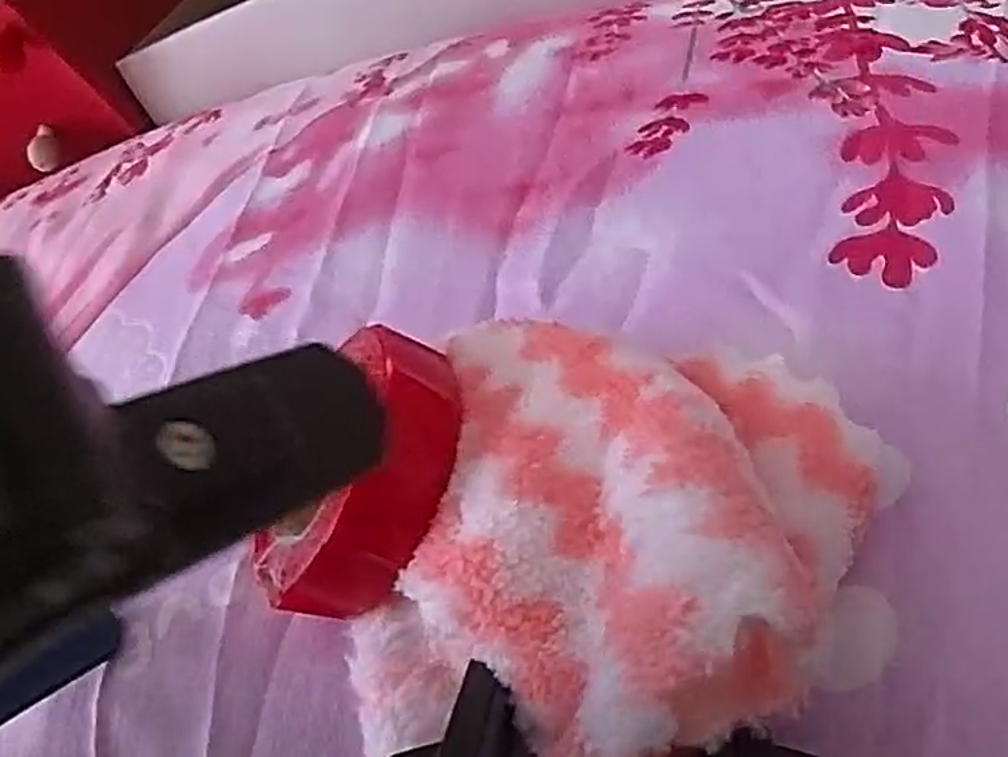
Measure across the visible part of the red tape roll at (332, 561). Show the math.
Physical span ~ 5.1 cm
Edges: (307, 613), (426, 345)
Span in pixels = sqrt((426 - 307)**2 + (613 - 345)**2) = 293 px
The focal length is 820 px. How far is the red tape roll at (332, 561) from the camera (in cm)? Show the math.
Distance from the camera = focal length * physical span / span in pixels = 820 * 5.1 / 293 = 14.3 cm
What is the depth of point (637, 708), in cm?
9.2
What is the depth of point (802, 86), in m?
0.211
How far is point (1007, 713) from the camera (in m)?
0.109
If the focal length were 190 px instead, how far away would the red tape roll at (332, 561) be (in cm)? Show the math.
Distance from the camera = focal length * physical span / span in pixels = 190 * 5.1 / 293 = 3.3 cm
